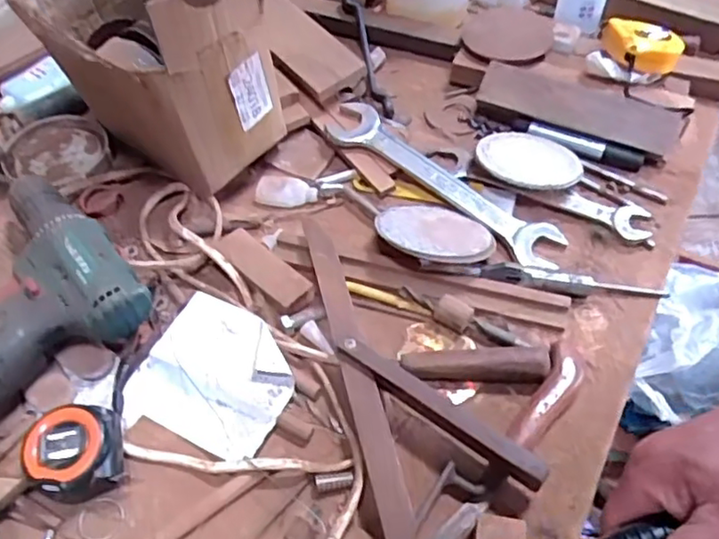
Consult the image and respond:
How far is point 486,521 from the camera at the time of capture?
15.25 inches

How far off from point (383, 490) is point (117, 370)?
0.216m

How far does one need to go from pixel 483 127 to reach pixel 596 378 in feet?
0.926

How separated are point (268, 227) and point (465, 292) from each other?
18.3cm

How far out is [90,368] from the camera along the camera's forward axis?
467mm

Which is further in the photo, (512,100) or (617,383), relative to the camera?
(512,100)

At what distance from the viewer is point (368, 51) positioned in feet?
2.332

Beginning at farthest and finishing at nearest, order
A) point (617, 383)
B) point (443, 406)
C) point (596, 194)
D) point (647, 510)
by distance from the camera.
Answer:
point (596, 194), point (617, 383), point (443, 406), point (647, 510)

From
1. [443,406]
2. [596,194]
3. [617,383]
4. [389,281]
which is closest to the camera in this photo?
[443,406]

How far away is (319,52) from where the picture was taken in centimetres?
63.4

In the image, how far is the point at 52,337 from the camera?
44.2 cm

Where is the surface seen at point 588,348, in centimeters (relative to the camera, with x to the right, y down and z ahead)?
(17.4, 6.0, 49.8)

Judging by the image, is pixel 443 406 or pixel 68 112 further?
pixel 68 112

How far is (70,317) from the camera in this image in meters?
0.438

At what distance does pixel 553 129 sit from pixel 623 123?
0.202 feet

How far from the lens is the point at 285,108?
0.619m

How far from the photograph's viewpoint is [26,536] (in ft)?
1.326

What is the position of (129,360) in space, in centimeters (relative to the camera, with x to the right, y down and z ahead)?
(-17.7, 7.0, 48.1)

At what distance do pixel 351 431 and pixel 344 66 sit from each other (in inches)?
14.53

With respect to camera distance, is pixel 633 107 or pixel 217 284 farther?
pixel 633 107

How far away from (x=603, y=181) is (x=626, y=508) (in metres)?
0.352

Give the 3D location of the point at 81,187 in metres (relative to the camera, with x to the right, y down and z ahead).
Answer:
(-0.257, -0.076, 0.576)

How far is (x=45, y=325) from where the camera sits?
436 mm
